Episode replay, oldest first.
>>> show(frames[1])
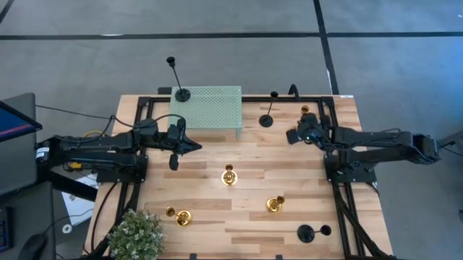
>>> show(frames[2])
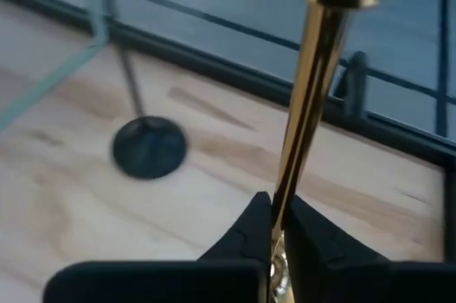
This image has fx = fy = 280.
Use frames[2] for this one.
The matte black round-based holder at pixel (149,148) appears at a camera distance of 0.25 m.
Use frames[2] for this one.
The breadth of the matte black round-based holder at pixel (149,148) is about 0.07 m.
